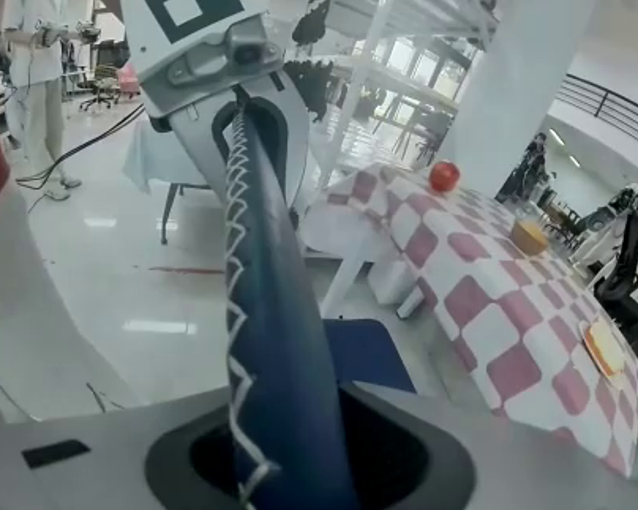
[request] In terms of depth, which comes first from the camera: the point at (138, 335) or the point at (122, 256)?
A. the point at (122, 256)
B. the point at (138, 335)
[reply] B
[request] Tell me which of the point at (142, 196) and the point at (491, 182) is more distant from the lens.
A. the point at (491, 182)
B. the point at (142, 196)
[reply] B
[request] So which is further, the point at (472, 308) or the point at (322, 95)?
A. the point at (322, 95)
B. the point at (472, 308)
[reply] A
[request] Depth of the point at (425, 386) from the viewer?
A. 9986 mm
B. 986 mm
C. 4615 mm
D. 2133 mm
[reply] B
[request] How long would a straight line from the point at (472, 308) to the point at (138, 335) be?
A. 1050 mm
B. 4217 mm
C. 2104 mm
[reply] A
